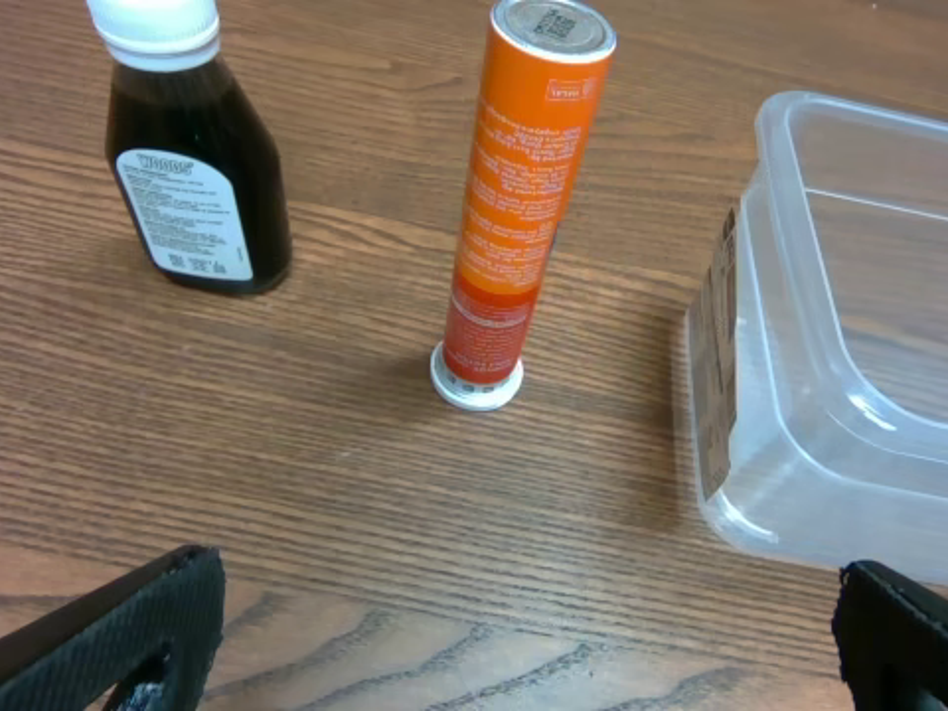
<question>How much reach is still needed along the approach axis to get level with the dark bottle at column 194, row 157? Answer in m. Reply in plain English.</question>
<answer>It's 0.126 meters.</answer>
<question>How far the fingers are from the orange tube bottle at column 550, row 38? Answer in m. Reply in plain English.</question>
<answer>0.106 meters.</answer>
<question>how much further does the gripper need to advance to be level with the white cap at column 158, row 32
Answer in m. Reply in plain English.</question>
<answer>Estimated 0.113 meters.</answer>
<question>How big is the gap between the gripper tips and the container at column 923, row 316? Answer in m. Reply in plain English.</question>
<answer>0.296 meters away.</answer>
<question>How far left or right should I steer the arm to line up with the white cap at column 158, row 32? Answer in m. Reply in plain English.</question>
<answer>Looks like 0.095 meters left.</answer>
<question>To aim straight at the dark bottle at column 194, row 157, how far up or down in the gripper frame should the gripper travel? Answer in m. Reply in plain English.</question>
<answer>0.042 meters up in the tool frame.</answer>
